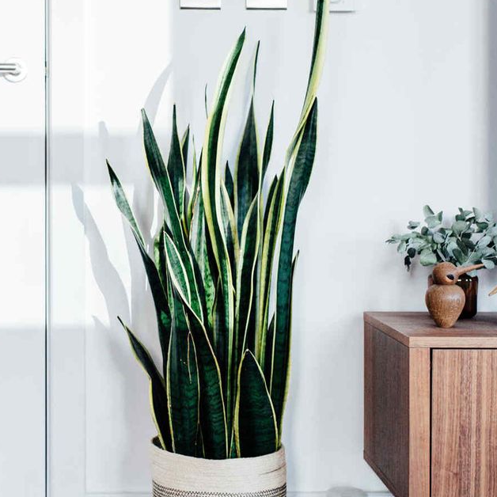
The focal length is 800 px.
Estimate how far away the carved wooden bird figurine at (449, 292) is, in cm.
152.9
